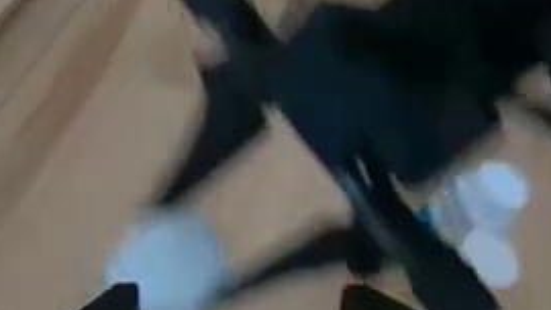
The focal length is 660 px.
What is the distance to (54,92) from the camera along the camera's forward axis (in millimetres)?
495

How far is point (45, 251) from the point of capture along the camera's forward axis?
42.5 centimetres

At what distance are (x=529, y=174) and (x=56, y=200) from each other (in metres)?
0.445

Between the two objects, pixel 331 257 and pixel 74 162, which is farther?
pixel 74 162

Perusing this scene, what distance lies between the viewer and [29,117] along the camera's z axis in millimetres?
475

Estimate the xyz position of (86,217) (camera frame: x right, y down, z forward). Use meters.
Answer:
(-0.133, 0.044, 0.451)

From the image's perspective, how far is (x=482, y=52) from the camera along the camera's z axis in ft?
0.793

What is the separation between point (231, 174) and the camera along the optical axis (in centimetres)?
52.0

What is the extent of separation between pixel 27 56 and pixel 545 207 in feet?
1.575

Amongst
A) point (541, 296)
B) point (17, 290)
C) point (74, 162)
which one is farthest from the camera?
point (541, 296)

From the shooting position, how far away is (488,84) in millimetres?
246

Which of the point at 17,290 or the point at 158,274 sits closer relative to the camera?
the point at 158,274

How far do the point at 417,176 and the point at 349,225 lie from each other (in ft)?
0.115

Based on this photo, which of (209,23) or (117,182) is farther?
(117,182)

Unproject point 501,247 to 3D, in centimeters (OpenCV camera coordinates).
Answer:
(16.1, 6.8, 49.8)

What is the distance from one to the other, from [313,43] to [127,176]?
30.0cm

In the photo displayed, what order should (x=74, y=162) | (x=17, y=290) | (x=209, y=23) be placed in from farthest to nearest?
(x=74, y=162) > (x=17, y=290) > (x=209, y=23)

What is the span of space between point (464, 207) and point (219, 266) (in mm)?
287

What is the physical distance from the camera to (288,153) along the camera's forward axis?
0.553 m

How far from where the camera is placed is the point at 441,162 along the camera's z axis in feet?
0.761

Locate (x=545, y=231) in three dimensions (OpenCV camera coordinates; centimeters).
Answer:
(24.1, 7.1, 62.7)

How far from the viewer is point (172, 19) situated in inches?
23.01

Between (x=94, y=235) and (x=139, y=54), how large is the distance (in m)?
0.174
